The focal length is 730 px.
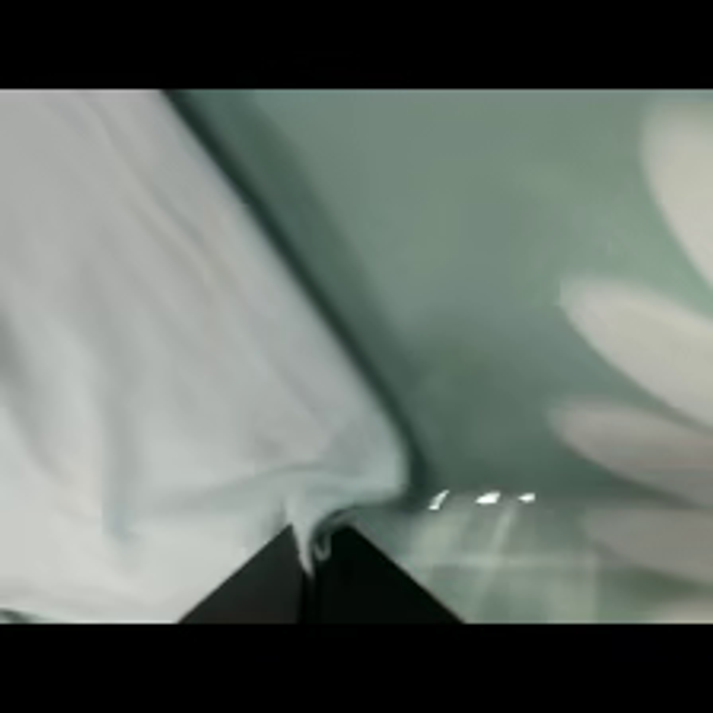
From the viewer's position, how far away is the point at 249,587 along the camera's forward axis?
14.5 centimetres

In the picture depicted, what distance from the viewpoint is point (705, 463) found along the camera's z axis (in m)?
0.115

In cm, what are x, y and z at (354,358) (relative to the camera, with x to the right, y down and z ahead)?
(0.9, -0.8, 14.5)

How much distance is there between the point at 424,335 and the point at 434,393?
0.52 inches

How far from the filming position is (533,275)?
0.112 meters

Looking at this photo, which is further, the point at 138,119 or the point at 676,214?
the point at 138,119

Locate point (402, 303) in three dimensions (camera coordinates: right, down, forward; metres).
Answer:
(0.017, -0.016, 0.130)

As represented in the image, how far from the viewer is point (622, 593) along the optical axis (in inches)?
5.58

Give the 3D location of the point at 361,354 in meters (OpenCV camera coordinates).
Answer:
(0.010, -0.008, 0.144)

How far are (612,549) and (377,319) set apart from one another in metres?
0.062

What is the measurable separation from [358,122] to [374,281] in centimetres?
2.9

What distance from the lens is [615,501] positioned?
13.0cm

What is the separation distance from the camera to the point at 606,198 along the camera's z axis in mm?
98

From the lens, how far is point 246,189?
0.135 metres

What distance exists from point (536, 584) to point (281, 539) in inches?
2.30

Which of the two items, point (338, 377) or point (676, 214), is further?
point (338, 377)

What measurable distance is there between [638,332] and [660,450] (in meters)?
0.022

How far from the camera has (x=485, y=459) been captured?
0.143 m

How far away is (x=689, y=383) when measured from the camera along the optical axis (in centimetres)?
10.8
